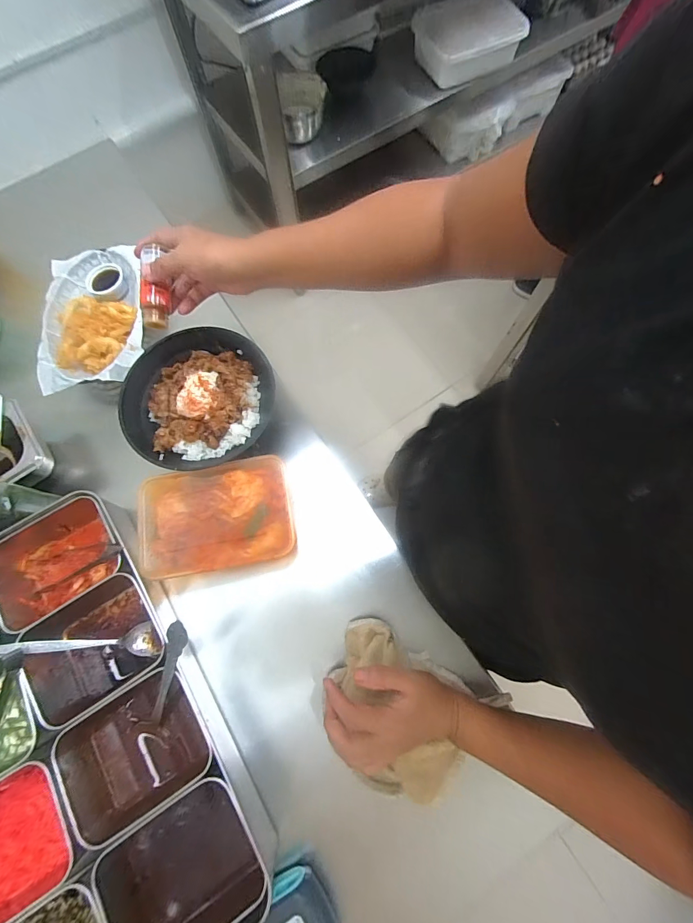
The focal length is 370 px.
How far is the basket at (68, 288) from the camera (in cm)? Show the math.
Edges: (90, 249), (90, 381)
Real size ≈ 19.0 cm
Size in the image = 381 − 249 = 132 px
Distance = focal length × real size ÷ size in the image = 370 × 19.0 ÷ 132 = 53.3 cm
